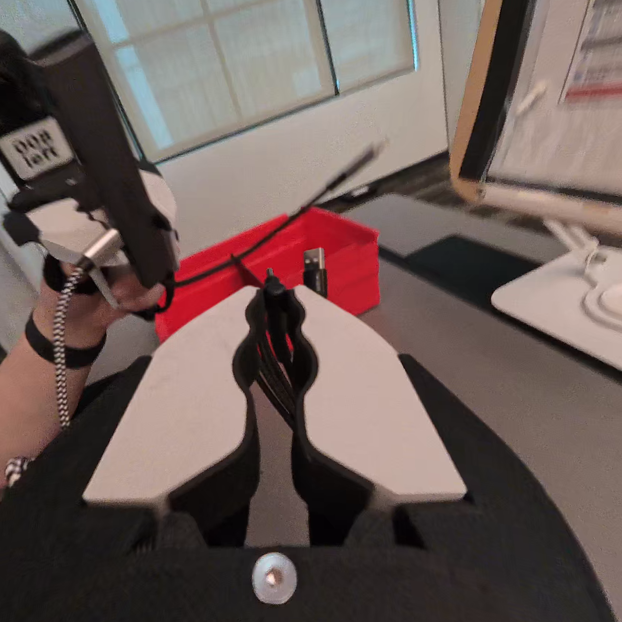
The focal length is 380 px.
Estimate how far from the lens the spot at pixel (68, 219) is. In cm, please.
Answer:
19.2 cm
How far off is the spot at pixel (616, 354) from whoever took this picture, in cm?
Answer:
36.4 cm
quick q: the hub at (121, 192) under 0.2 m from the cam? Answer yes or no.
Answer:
yes
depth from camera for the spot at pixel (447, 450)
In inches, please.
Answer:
2.9 in
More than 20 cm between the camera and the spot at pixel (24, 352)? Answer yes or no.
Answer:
yes
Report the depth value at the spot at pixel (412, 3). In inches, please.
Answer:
114.1 in
